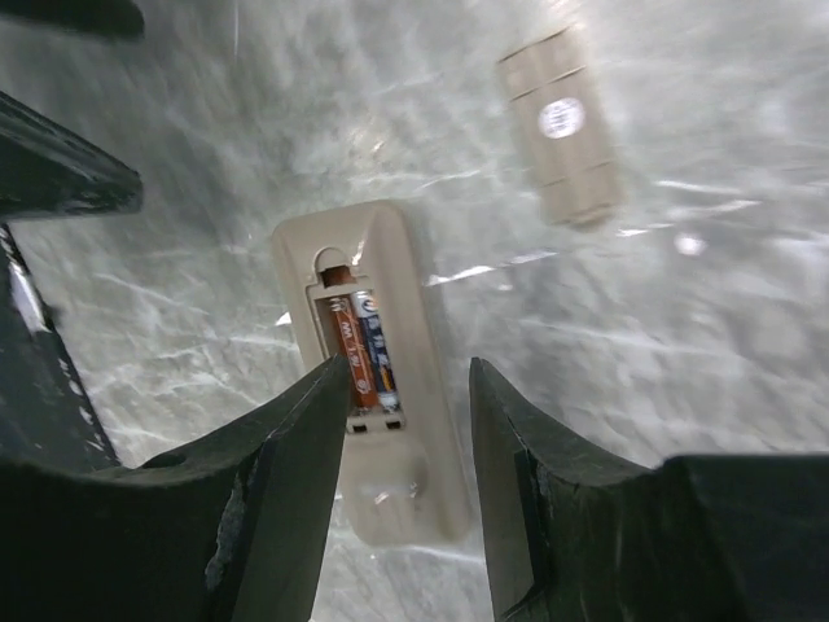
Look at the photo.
Q: Using the blue battery as the origin, is the detached battery cover @ column 553, row 100 up or down along the image's vertical axis?
A) down
B) up
A: B) up
Q: State which side of the image the detached battery cover @ column 553, row 100 should be moved toward to align with the gripper.
A) right
B) left
A: B) left
Q: Please indicate whether the robot's gripper is to the left or right of the blue battery in the image.
A) right
B) left
A: A) right
